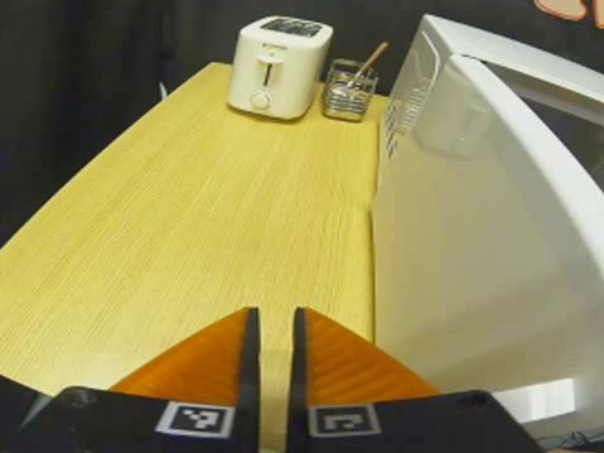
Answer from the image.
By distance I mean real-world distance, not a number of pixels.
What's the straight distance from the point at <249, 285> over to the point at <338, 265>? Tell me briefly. Looks like 9.5 cm.
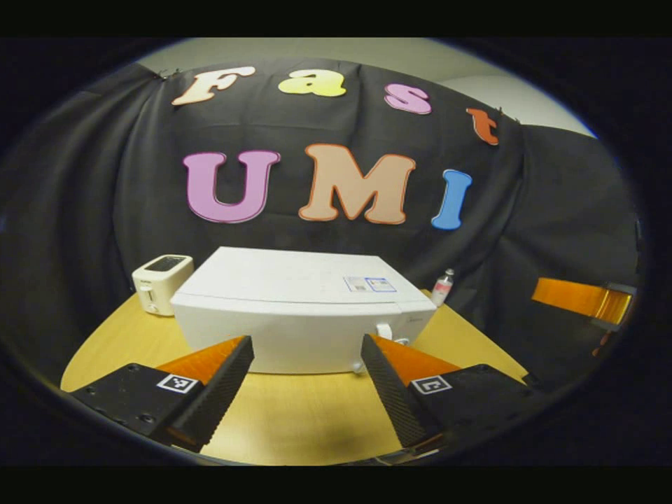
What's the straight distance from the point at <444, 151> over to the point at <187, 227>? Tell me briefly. Looks like 89.6 cm.
